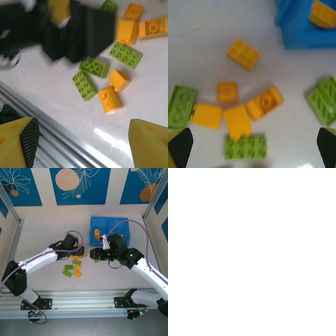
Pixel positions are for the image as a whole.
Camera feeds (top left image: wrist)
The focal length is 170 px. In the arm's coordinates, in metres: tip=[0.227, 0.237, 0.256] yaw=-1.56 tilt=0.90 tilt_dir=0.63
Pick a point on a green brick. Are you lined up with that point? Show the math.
Green brick: at (88, 85)
Where the gripper would land if lowered straight down: (165, 111)
Gap right in the picture ≈ -0.144 m
Gap up in the picture ≈ 0.052 m
Picture right, in the arm's axes = (cos(yaw), sin(yaw)) = (cos(-1.56), sin(-1.56)) = (0.011, -1.000)
Picture up, in the arm's axes = (-sin(yaw), cos(yaw)) = (1.000, 0.011)
Move = gap right * picture right + gap up * picture up = -0.144 * (0.011, -1.000) + 0.052 * (1.000, 0.011) = (0.050, 0.145) m
Target = tip + move = (0.227, 0.237) + (0.050, 0.145) = (0.277, 0.382) m
Distance to move = sqrt(0.050^2 + 0.145^2) = 0.153 m
Lined up (within 0.02 m)? 0.153 >= 0.02, so no
